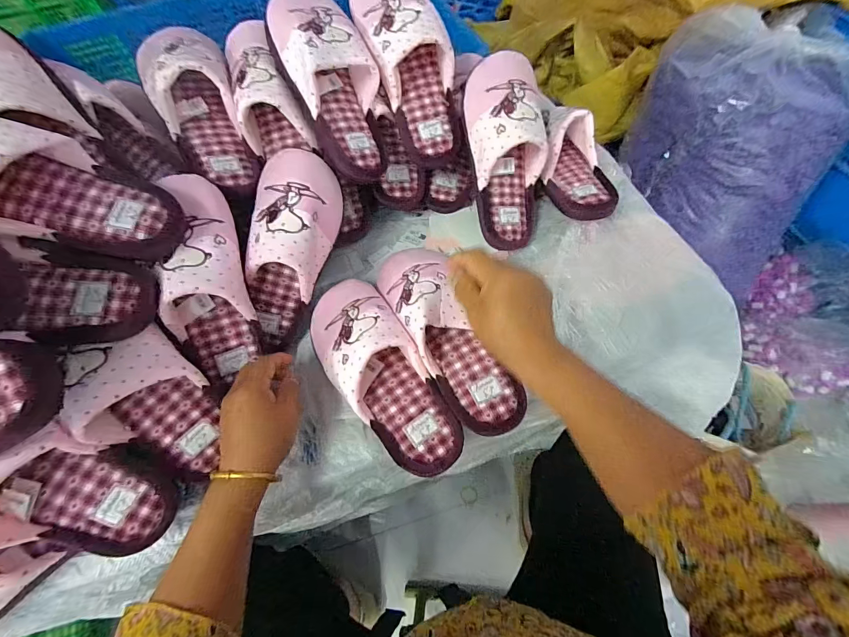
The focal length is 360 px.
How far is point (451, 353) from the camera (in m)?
0.387
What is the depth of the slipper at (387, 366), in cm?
40.7
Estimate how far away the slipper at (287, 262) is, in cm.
45.2
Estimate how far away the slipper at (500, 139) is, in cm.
49.5
